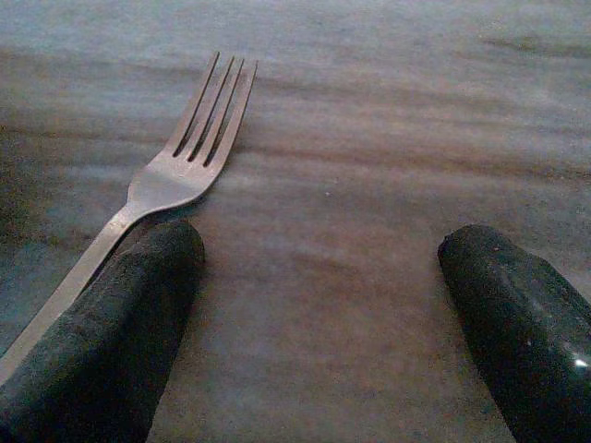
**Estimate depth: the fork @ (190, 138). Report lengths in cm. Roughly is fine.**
13 cm.

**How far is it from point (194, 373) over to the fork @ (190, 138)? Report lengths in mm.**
76 mm.

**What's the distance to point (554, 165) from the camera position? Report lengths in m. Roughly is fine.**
0.12 m.

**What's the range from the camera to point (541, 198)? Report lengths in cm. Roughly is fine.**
11 cm.

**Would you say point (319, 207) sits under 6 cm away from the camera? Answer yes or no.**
No.

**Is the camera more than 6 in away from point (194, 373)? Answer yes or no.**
No.

